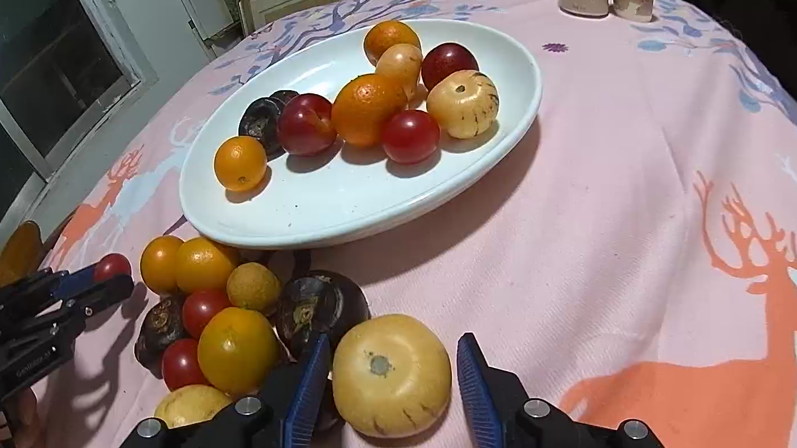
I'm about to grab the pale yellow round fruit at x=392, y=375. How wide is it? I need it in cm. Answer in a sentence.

Measured across, the pale yellow round fruit at x=392, y=375 comes to 4.0 cm.

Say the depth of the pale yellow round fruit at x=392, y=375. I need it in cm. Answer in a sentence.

The distance from the camera to the pale yellow round fruit at x=392, y=375 is 10.2 cm.

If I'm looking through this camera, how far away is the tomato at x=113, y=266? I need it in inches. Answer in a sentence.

The tomato at x=113, y=266 is at a depth of 6.9 in.

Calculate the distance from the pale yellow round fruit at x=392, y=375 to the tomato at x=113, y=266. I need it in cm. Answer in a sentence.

The vector from the pale yellow round fruit at x=392, y=375 to the tomato at x=113, y=266 has a length of 20.2 cm.

